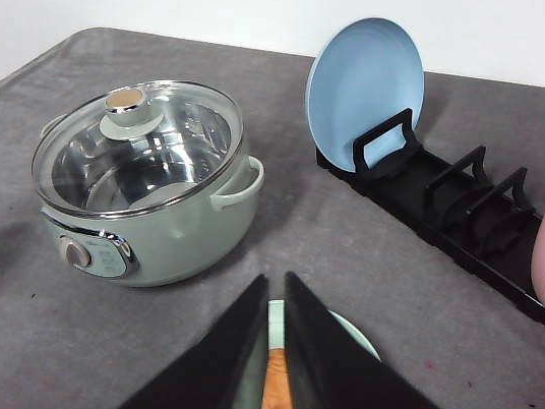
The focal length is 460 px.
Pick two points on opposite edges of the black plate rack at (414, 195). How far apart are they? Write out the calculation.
Real size ≈ 11.9 cm
Edge pixels: (452, 257), (515, 171)
Apparent size = sqrt((515 - 452)^2 + (257 - 171)^2) = 107 px
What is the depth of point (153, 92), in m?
0.596
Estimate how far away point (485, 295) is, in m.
0.495
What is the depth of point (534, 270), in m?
0.405
